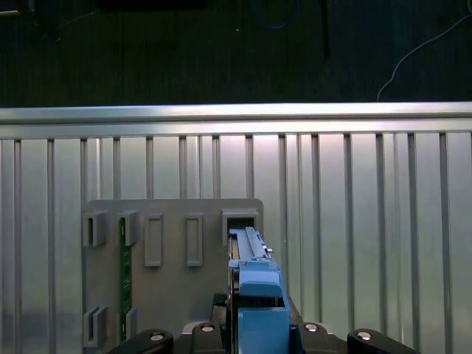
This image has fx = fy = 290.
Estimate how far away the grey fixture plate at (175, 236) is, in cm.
33.6
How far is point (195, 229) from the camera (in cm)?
33.2
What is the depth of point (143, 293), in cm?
33.5
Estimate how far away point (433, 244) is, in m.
0.351
